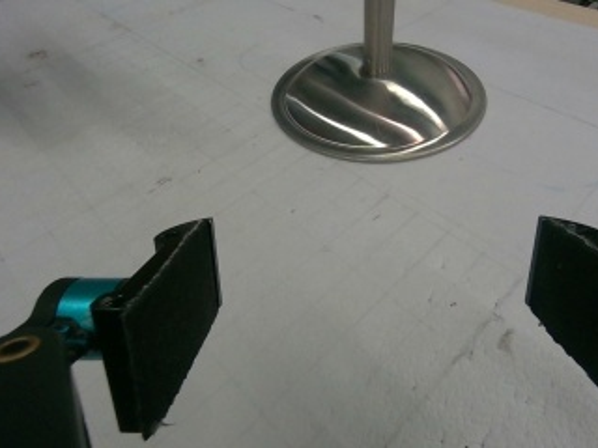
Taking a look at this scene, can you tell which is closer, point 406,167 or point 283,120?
point 406,167

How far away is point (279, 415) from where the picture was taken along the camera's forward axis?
15.1cm

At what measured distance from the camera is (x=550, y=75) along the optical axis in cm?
27.7

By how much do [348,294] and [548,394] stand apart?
0.282ft

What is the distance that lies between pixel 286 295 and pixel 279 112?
142mm

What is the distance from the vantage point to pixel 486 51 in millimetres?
307

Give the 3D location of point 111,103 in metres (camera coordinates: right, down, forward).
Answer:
(-0.138, -0.089, 0.311)

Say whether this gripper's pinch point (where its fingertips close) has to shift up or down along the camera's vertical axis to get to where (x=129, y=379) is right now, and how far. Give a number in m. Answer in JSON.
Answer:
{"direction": "down", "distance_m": 0.019}

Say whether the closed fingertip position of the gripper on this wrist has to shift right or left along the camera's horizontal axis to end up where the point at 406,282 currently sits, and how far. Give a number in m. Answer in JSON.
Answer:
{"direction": "right", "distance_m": 0.031}

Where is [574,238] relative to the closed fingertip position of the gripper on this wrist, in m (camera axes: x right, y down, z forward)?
(0.041, -0.003, -0.030)

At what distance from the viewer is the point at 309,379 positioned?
0.520 feet

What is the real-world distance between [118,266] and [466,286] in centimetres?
16.7

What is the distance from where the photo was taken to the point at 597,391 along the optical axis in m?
0.141

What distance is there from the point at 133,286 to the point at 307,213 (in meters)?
0.149

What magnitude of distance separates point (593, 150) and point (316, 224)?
169mm

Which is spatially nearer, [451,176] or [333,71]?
[451,176]

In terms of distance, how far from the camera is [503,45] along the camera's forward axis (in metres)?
0.311

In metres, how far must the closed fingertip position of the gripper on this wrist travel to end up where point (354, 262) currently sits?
0.082

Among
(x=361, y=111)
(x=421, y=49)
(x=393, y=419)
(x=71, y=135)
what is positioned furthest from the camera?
(x=421, y=49)

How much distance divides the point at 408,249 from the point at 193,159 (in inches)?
5.68

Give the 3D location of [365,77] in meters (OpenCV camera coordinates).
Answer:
(0.047, -0.103, 0.283)

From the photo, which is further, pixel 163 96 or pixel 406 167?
pixel 163 96

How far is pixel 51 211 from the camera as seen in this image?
0.789 feet

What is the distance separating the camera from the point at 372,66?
0.276 m

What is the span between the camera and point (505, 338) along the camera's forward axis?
0.159 metres

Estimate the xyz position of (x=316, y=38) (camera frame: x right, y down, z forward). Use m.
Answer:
(0.016, -0.160, 0.348)

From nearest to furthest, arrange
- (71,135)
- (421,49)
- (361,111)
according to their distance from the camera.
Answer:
(361,111) < (71,135) < (421,49)
